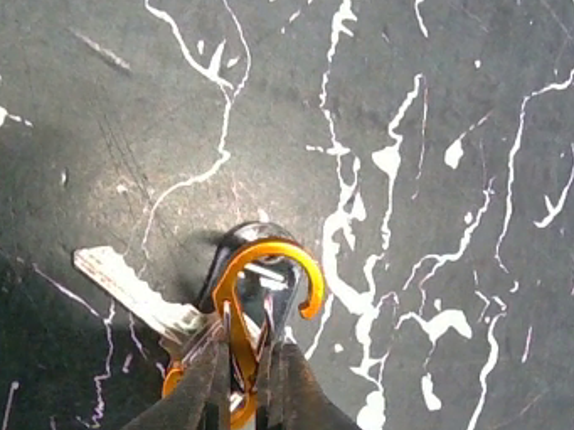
Operator: Point (224,280) closer than 90mm to the lens?
Robot: no
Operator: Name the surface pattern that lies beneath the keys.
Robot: Black with white, marble-like veins
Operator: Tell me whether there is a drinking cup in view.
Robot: No, there isn't one.
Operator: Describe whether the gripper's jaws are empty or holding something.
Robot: The gripper's jaws are holding a bunch of keys with a clip.
